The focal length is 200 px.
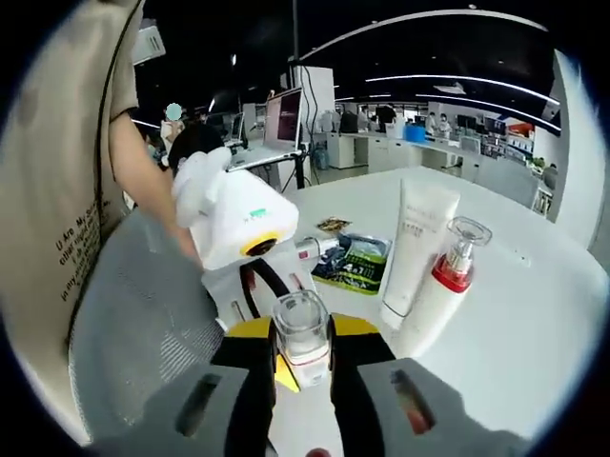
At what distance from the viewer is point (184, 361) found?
17.6 cm

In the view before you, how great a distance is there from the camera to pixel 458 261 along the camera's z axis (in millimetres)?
120

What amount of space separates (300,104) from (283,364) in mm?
689

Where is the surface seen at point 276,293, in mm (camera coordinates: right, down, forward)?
(-22, 56, 162)

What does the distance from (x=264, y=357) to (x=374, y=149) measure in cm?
318.5

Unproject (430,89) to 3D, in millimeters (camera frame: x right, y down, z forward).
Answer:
(3355, -3644, 3557)

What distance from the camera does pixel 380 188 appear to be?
0.674m

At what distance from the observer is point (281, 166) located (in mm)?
2076

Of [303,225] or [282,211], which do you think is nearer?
[282,211]

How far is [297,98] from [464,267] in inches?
26.89

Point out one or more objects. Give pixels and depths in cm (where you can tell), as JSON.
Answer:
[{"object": "tall white squeeze tube", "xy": [416, 249], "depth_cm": 16.4}, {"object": "white round table", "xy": [534, 333]}, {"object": "green sachet", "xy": [355, 261], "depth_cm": 33.8}, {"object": "red collar", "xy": [452, 280], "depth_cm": 12.2}]

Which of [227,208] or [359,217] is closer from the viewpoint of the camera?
[227,208]

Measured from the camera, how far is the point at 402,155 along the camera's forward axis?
2319 millimetres

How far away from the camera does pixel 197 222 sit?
118mm

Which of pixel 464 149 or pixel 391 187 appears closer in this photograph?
pixel 391 187

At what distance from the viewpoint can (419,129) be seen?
216.8cm

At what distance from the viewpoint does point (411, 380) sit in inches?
1.62

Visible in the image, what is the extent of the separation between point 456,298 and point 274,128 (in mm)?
839
